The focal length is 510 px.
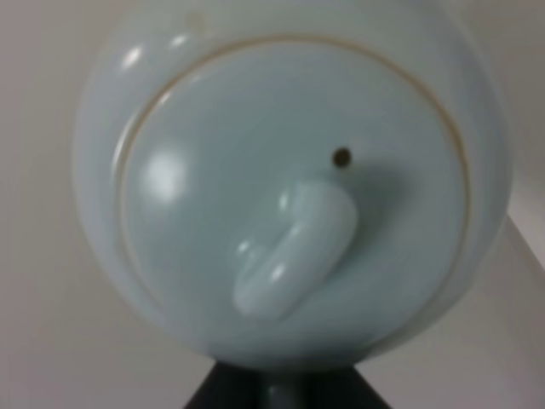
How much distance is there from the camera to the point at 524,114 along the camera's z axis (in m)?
0.206

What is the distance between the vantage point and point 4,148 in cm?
24.4

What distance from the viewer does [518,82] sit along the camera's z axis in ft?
0.660

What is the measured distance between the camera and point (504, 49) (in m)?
0.199

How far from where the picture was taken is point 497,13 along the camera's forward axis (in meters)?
0.193

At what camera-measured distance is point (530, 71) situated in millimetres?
191

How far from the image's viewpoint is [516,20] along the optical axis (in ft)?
0.608
